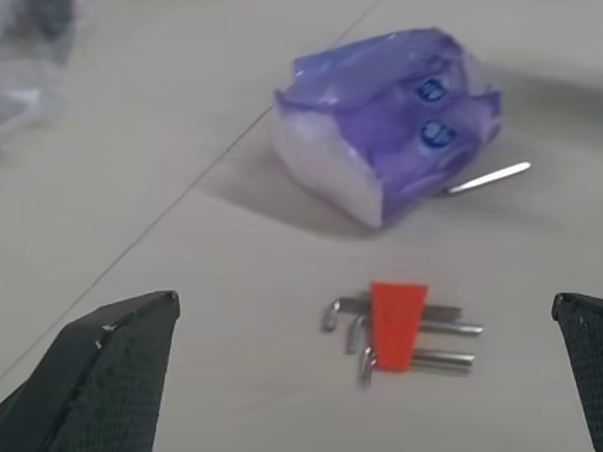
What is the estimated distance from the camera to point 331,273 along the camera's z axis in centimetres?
29.3

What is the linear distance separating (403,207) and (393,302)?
2.54 inches

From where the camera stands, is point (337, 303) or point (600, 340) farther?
point (337, 303)

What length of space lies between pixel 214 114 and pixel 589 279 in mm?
269

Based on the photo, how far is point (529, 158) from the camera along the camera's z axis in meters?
0.35

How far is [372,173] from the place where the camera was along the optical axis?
0.30m

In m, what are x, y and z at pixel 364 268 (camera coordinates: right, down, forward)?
(0.034, 0.023, 0.295)

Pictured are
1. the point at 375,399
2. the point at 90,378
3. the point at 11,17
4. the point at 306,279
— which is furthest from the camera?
the point at 11,17

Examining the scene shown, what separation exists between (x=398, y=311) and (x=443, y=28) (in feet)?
1.01

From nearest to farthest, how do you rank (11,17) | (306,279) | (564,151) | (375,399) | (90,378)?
(90,378)
(375,399)
(306,279)
(564,151)
(11,17)

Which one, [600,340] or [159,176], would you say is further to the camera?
[159,176]

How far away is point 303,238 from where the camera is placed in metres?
0.31

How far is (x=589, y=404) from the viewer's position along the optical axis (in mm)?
88

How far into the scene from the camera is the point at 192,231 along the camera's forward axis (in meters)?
0.32

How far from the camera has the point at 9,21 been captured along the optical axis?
475 millimetres

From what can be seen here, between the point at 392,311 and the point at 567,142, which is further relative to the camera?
the point at 567,142

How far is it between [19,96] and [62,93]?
0.104ft

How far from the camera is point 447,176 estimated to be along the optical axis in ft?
1.06

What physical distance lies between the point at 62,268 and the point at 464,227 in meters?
0.23

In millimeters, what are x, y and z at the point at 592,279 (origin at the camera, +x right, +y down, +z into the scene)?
(151, 28, 279)

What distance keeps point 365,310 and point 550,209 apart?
132 mm

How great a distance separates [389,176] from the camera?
30.3 cm

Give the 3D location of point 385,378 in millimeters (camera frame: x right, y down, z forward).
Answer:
(38, 69, 246)
